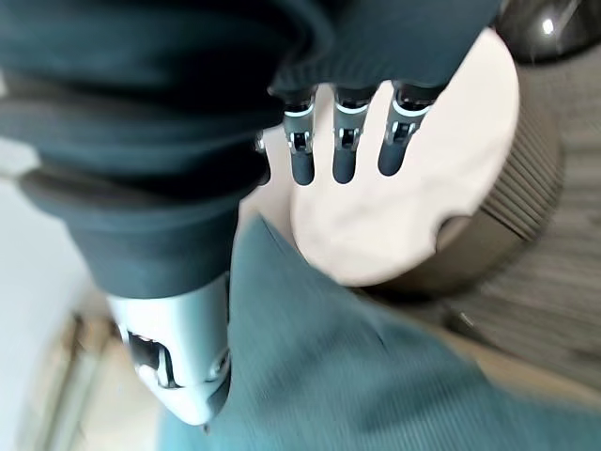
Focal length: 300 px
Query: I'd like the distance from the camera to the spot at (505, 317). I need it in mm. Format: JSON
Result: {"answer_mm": 576}
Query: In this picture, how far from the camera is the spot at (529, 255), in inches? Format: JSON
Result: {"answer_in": 22.4}
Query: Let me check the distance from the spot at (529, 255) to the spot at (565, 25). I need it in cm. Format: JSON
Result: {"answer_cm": 48.0}
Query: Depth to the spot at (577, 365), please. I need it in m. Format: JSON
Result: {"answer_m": 0.481}
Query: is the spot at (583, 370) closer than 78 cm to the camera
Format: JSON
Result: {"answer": true}
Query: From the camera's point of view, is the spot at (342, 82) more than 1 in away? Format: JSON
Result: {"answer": true}
